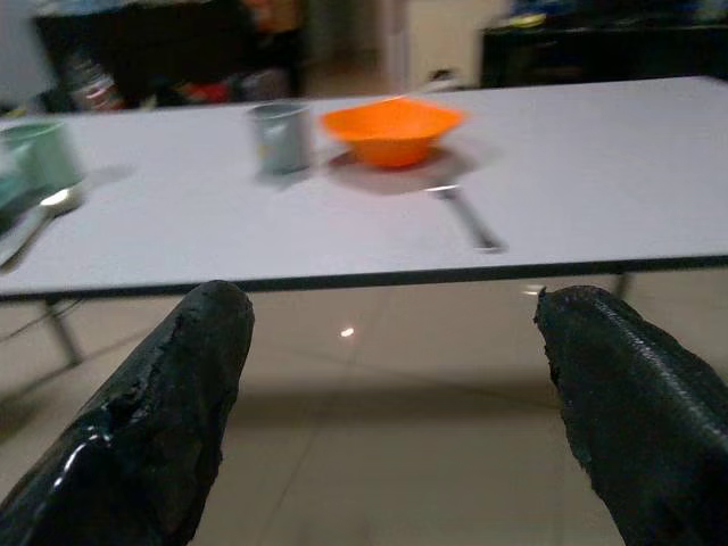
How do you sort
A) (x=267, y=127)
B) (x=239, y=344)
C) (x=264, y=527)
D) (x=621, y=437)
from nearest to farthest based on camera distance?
(x=621, y=437), (x=239, y=344), (x=267, y=127), (x=264, y=527)

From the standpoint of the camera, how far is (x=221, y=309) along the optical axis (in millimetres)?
86

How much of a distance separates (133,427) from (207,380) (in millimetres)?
17

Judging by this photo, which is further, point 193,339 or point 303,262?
point 303,262

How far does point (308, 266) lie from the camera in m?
0.421

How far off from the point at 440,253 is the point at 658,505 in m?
0.364

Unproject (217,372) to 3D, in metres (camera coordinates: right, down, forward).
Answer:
(-0.025, 0.018, 0.080)

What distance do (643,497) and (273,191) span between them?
0.537 metres

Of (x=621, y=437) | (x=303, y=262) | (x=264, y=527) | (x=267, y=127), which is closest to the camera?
(x=621, y=437)

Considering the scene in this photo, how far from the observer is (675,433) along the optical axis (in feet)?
0.202

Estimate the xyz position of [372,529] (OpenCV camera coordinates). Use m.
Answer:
(0.015, 0.485, 0.859)

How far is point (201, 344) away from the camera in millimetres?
76

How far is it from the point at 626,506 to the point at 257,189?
550 millimetres

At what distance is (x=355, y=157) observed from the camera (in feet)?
2.125

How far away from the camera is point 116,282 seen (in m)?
0.417

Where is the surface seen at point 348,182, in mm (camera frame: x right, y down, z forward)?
(-20, -107, 577)

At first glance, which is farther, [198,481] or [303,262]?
[303,262]

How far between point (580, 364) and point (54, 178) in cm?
70.4

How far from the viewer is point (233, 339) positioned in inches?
3.54

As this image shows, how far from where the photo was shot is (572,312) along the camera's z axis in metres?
0.088

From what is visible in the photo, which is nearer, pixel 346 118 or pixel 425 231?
pixel 425 231

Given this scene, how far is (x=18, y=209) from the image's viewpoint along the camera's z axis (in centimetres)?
54.9

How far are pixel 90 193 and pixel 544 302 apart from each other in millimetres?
635
